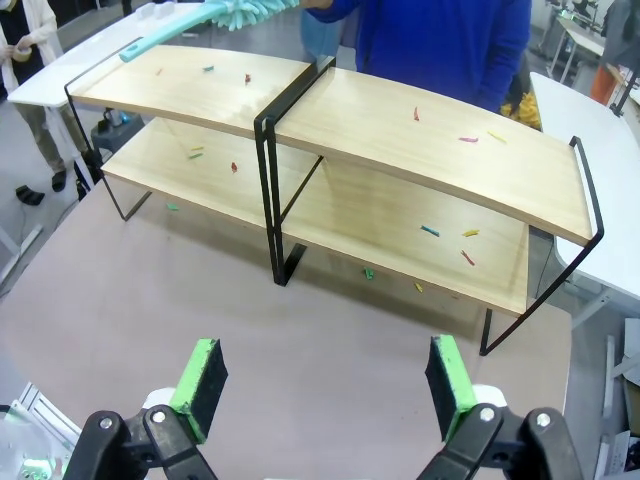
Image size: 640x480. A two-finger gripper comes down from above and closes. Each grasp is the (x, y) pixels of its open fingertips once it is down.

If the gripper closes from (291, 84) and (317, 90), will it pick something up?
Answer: Yes

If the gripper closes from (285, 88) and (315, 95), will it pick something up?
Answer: Yes

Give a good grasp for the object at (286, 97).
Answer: [[279, 86], [318, 102]]

